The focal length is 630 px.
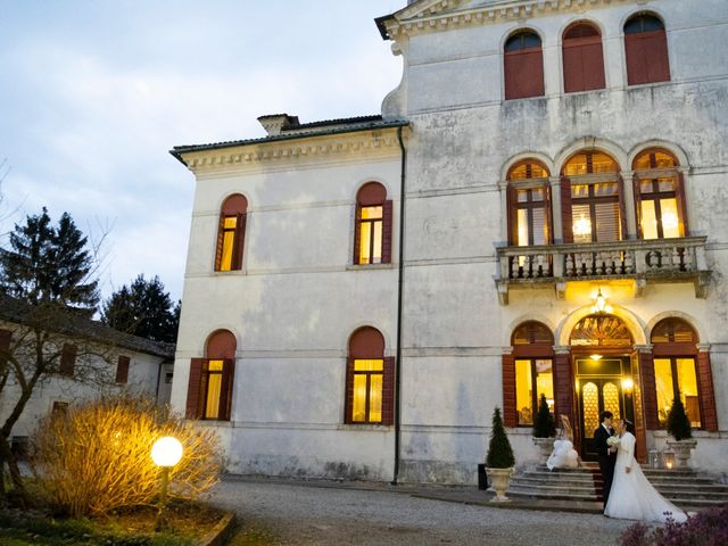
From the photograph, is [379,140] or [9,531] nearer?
[9,531]

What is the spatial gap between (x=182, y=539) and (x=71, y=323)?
529cm

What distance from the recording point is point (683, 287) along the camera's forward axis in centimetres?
1606

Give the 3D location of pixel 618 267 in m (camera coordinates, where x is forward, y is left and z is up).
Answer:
(15.96, -6.47, 0.13)

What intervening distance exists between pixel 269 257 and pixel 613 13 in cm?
1283

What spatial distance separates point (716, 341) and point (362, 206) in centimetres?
1047

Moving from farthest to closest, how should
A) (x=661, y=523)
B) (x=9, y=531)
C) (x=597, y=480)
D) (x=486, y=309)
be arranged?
(x=486, y=309) > (x=597, y=480) > (x=661, y=523) > (x=9, y=531)

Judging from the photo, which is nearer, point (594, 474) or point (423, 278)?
point (594, 474)

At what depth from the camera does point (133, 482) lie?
955 cm

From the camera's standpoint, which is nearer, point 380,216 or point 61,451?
point 61,451

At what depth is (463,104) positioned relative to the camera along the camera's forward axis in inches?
765

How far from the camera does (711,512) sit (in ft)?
18.8

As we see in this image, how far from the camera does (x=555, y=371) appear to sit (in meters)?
16.6

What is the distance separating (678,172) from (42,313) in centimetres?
1563

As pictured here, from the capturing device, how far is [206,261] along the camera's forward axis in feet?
68.2

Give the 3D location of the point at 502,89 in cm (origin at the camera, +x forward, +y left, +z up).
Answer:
(1914, -422, 560)

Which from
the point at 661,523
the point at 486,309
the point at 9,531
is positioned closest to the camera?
the point at 9,531

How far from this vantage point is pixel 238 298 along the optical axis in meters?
20.0

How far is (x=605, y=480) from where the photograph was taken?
40.0 feet

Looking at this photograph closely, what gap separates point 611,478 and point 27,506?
33.7 feet

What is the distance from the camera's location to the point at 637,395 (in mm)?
16031

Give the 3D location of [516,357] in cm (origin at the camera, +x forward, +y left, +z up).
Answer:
(1698, -414, -229)

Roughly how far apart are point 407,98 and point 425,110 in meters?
0.83
